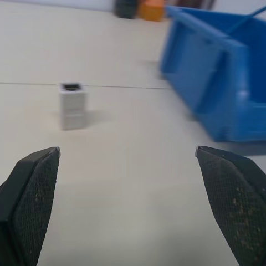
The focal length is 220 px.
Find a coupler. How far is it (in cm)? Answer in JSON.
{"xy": [72, 105], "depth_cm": 17.0}
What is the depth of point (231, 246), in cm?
7.3
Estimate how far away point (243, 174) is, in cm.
6.9
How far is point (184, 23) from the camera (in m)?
0.235
